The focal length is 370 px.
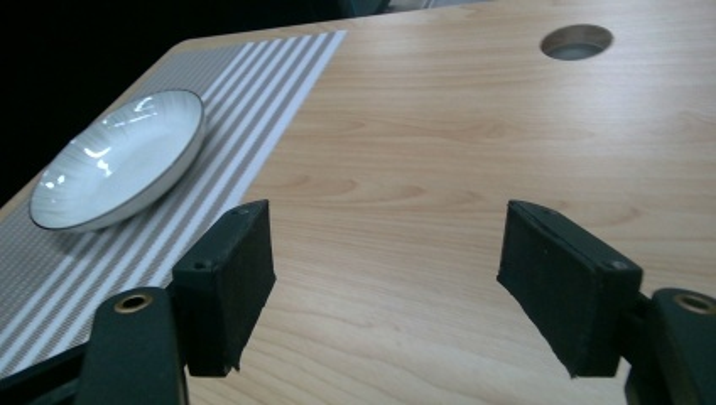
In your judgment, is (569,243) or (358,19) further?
(358,19)

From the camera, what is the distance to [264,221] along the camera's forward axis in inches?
3.70

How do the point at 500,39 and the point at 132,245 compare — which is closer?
the point at 132,245

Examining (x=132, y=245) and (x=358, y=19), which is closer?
(x=132, y=245)

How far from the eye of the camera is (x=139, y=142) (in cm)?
39.7

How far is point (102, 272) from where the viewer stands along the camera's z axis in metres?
0.291

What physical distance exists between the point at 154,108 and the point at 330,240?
11.29 inches

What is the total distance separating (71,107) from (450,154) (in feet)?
2.653

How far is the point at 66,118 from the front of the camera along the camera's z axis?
2.384ft

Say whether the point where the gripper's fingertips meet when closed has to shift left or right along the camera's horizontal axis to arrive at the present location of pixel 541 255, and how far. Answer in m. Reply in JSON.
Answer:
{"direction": "right", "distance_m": 0.033}

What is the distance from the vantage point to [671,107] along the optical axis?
0.224 meters

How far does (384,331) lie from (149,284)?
182 millimetres

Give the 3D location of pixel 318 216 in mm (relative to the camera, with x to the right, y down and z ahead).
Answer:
(-27, 10, 258)

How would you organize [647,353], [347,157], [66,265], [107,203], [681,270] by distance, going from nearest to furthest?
[647,353], [681,270], [347,157], [66,265], [107,203]

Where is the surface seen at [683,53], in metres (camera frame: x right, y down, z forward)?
(0.221, -0.101, 0.247)

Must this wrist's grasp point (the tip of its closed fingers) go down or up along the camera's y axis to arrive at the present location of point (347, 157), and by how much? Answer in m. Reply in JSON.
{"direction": "up", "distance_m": 0.041}

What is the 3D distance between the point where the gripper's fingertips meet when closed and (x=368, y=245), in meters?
0.120

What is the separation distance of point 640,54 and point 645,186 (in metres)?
0.122

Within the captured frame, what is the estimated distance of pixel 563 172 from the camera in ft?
0.719

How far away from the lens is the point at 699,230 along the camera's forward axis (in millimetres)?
176

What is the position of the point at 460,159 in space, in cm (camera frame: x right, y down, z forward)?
(7.0, -2.9, 25.0)

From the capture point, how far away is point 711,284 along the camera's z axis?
0.530ft

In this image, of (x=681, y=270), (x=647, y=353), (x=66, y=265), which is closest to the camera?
(x=647, y=353)

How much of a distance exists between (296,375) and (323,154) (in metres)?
0.167

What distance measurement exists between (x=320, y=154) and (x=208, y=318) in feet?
0.779

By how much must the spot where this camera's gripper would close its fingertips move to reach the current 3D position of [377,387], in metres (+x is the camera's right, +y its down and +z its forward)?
(0.001, 0.084, 0.066)

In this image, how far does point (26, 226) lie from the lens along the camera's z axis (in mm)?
371
